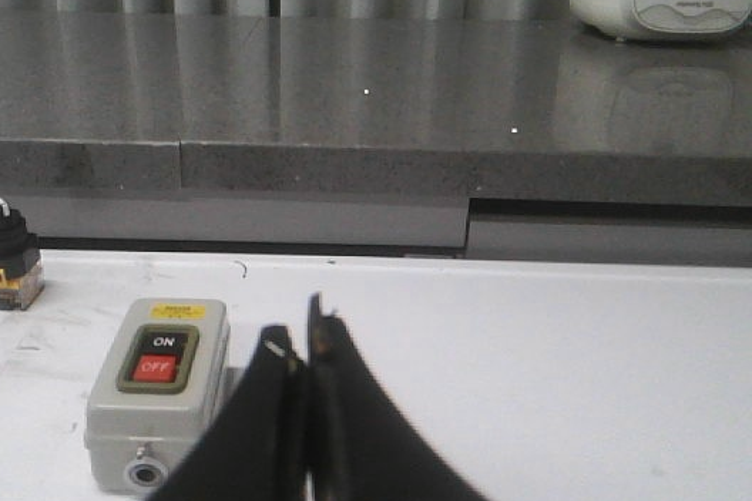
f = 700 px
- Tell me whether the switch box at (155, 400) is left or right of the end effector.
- Left.
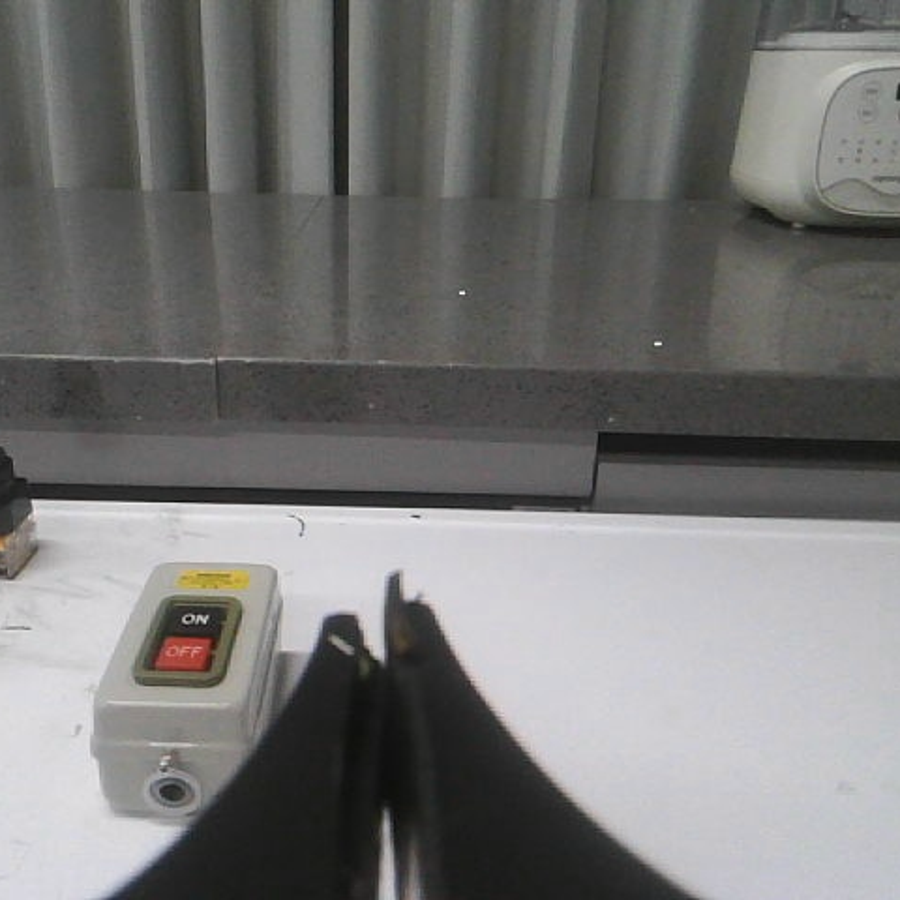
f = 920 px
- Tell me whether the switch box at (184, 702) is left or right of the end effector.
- Left.
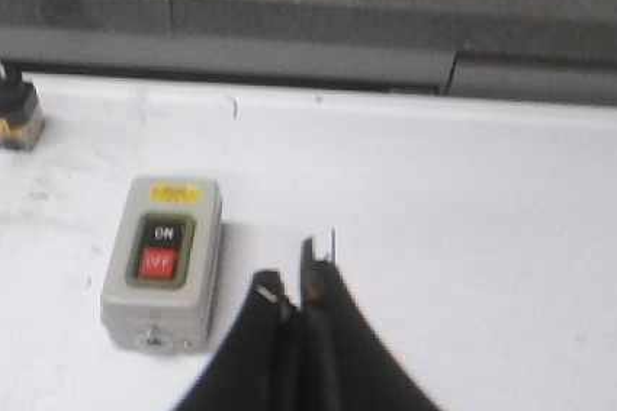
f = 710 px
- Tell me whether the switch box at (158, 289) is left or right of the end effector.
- Left.
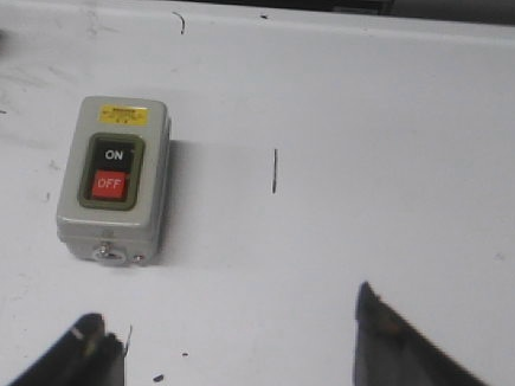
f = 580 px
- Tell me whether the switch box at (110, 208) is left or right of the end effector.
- Left.
